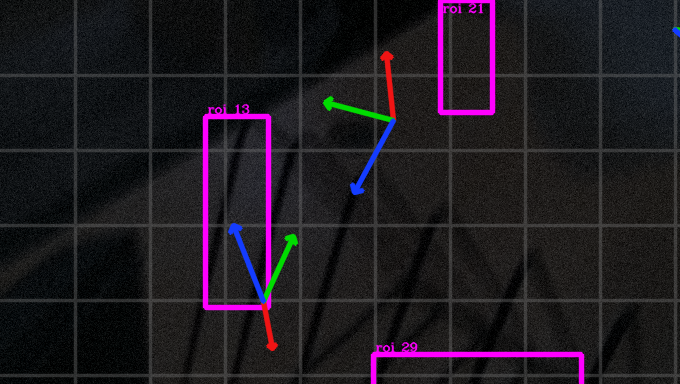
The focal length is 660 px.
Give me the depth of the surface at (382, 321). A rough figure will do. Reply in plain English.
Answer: Approximately 0.40 m.
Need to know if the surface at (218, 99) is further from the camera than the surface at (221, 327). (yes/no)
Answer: Yes.
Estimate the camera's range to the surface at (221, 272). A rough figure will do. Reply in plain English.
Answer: Maybe 0.44 m.
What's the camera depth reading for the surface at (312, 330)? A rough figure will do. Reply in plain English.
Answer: The depth is 0.28 m.
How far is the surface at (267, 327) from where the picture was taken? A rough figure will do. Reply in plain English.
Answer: About 0.40 m.
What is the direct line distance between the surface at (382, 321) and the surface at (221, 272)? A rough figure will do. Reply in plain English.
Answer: My estimate is 0.11 m.
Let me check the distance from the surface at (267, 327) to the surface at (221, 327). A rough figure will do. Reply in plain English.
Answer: The distance is about 0.03 m.
